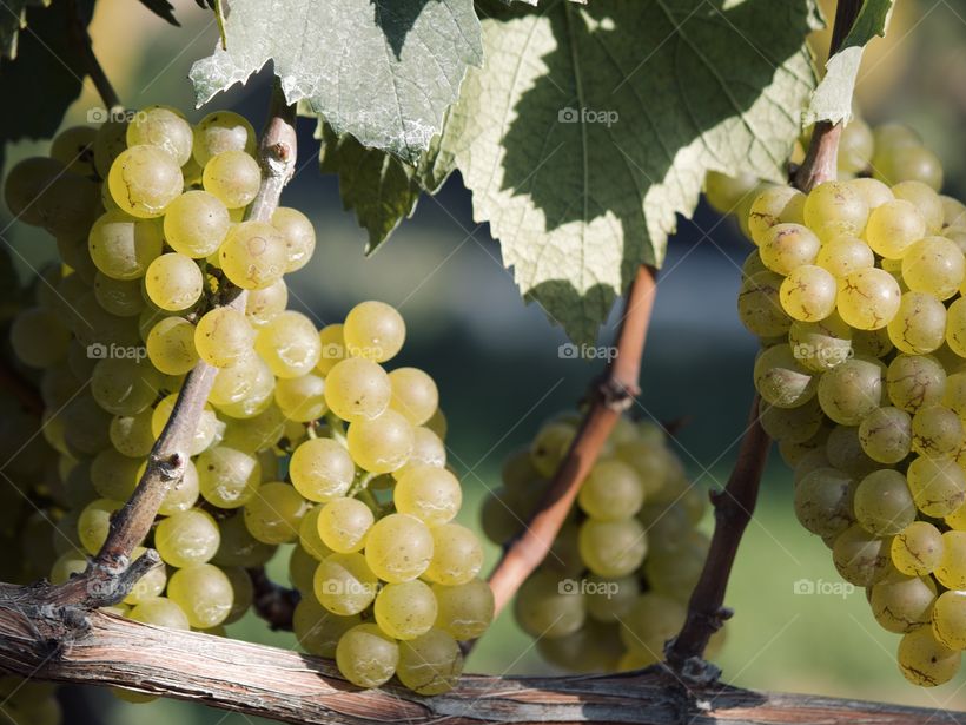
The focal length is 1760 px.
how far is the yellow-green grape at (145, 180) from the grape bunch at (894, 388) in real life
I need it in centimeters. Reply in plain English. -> As the crow flies, the grape bunch at (894, 388) to the yellow-green grape at (145, 180) is 16.4 cm.
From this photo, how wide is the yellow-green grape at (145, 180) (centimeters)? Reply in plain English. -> A gripper closing on the yellow-green grape at (145, 180) needs an opening of about 1.5 cm.
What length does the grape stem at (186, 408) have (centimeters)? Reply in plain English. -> The longest measurement of the grape stem at (186, 408) is around 11.0 cm.
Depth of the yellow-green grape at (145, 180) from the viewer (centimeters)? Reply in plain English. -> The range from the camera to the yellow-green grape at (145, 180) is 36.9 cm.
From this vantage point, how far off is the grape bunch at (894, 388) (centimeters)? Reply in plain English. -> Looking through the camera, the grape bunch at (894, 388) is about 37.4 cm away.
